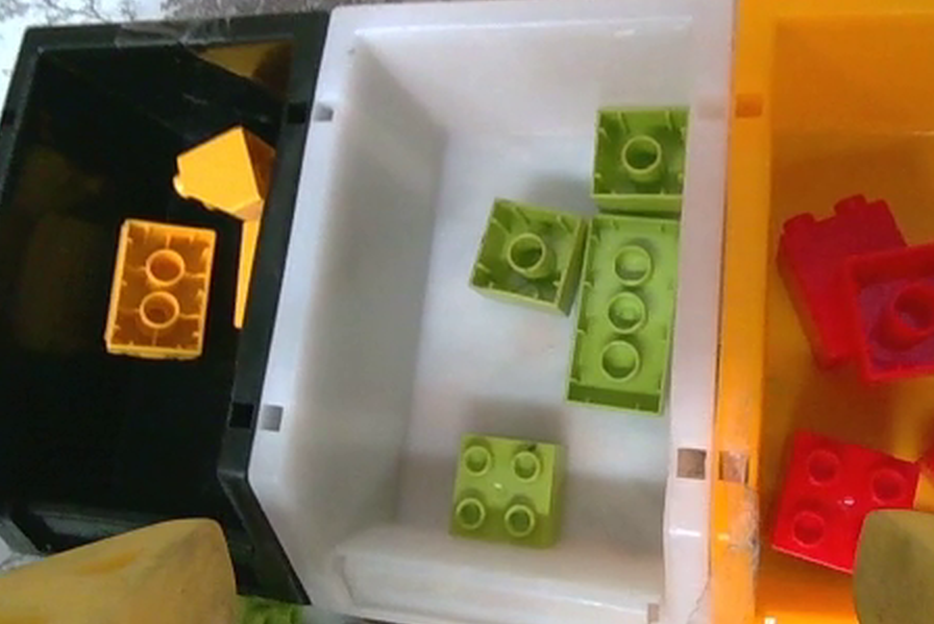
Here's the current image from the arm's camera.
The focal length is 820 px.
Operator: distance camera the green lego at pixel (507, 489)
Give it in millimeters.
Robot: 254 millimeters
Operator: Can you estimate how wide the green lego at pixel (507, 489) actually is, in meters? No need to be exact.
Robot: 0.03 meters
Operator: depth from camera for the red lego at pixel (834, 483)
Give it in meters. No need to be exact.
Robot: 0.21 meters
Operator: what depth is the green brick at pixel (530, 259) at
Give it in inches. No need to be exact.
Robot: 11 inches
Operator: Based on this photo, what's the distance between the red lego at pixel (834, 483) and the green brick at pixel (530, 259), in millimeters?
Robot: 117 millimeters
